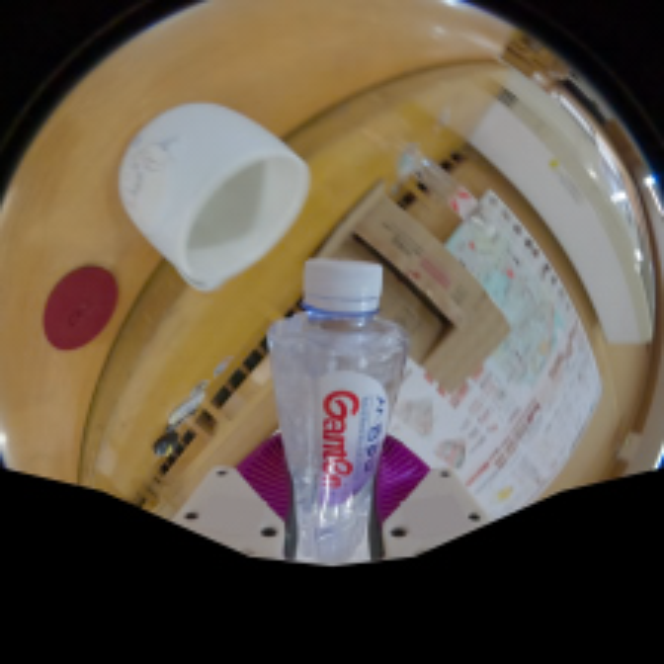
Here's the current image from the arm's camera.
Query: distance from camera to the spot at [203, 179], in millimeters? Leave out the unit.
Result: 77
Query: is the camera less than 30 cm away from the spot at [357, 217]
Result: Nope.
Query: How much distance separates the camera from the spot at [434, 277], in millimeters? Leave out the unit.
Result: 480
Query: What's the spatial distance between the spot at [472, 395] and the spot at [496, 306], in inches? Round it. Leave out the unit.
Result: 13
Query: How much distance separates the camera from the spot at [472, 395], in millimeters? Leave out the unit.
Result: 696
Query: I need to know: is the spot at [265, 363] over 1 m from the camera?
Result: Nope.
